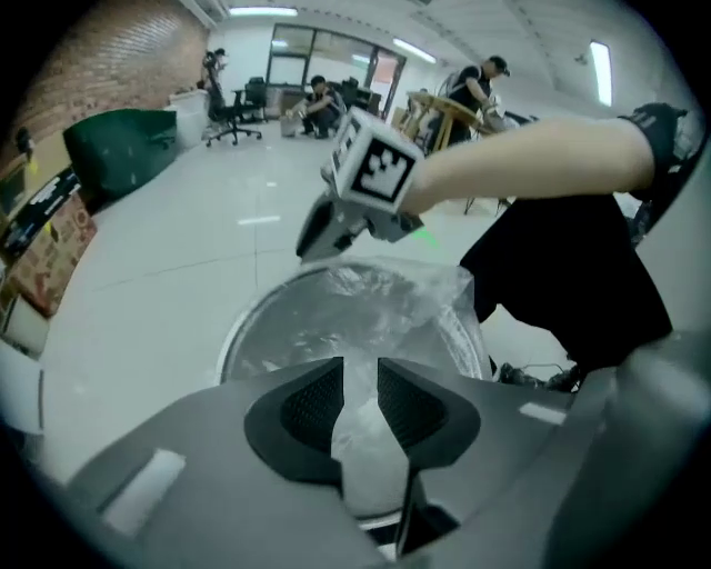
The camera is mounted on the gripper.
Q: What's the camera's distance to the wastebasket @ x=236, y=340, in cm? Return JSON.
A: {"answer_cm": 12.2}
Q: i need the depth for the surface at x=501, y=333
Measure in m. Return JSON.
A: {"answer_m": 0.582}
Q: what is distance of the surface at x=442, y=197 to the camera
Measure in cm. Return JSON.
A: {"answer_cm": 18.8}
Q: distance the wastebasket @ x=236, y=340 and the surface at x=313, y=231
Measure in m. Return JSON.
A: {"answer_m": 0.177}
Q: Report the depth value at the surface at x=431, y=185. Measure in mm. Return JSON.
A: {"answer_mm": 175}
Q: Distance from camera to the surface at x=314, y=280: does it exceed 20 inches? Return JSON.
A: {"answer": false}
